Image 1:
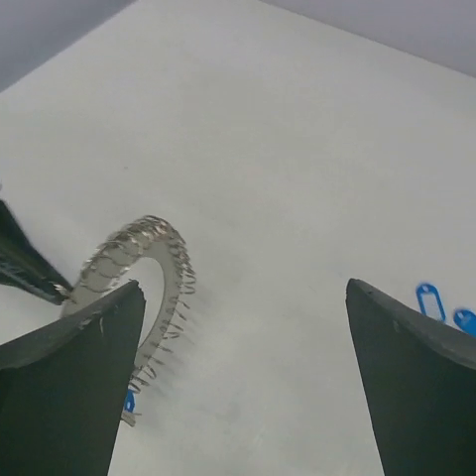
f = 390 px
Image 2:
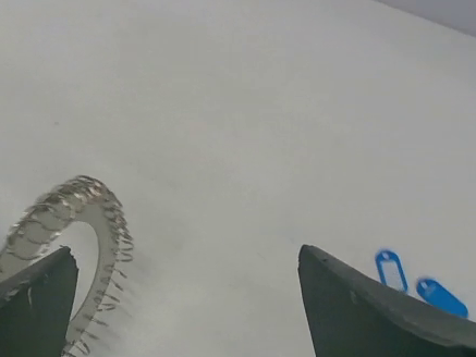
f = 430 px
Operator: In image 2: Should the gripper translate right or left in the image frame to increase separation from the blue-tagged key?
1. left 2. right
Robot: 1
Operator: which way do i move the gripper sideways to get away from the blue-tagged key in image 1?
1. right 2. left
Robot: 2
